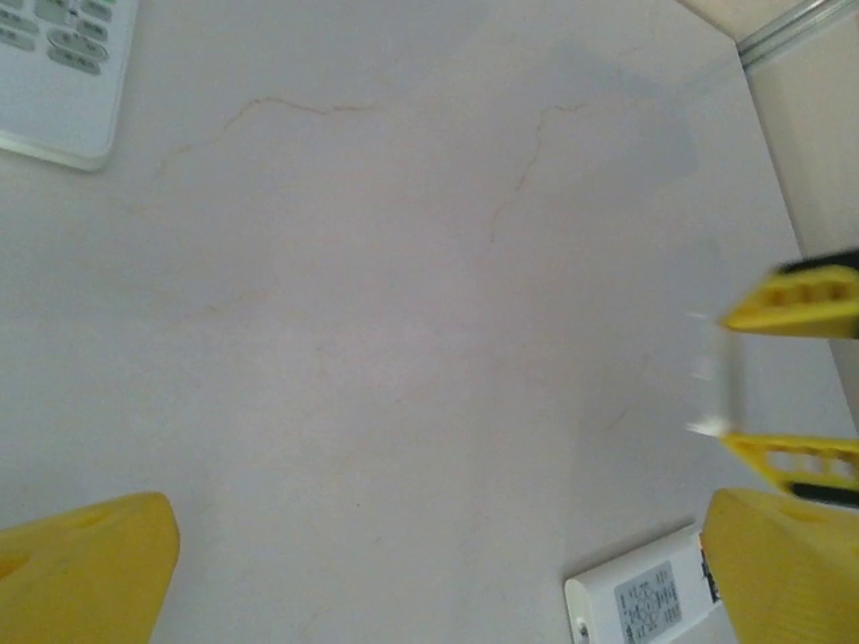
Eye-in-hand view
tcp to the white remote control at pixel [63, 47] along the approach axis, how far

15.9 centimetres

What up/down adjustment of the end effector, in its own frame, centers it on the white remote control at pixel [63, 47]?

Up by 8.0 centimetres

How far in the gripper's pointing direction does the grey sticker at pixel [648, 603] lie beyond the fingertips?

13.9 centimetres

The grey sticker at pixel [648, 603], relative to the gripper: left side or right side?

Right

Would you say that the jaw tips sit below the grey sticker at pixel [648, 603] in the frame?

No

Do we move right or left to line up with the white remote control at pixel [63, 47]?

Left

